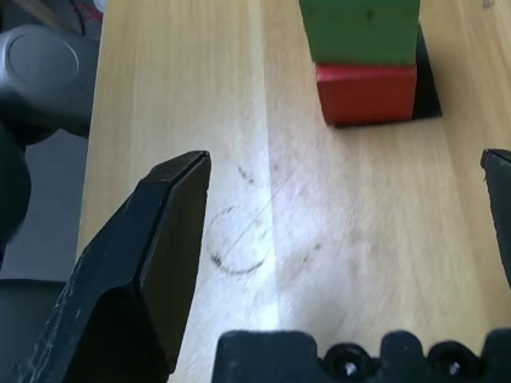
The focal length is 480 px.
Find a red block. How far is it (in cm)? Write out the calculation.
Position in the image: (358, 94)
Opposite edges: (319, 95), (413, 95)
Size in pixels = 413 - 319 = 94 px
Actual size ≈ 3.9 cm
Depth = focal length * actual size / size in pixels = 480 * 3.9 / 94 = 19.9 cm
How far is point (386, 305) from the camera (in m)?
0.189
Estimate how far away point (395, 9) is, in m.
0.158
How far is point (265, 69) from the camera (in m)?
0.246
